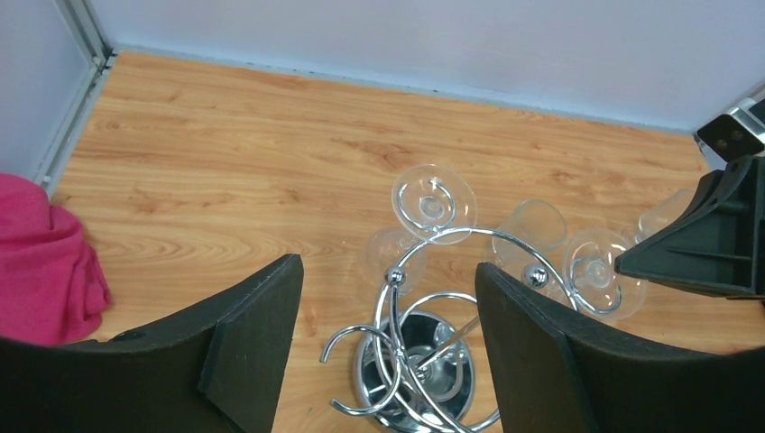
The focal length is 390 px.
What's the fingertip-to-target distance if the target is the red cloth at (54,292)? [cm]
about 41.8 centimetres
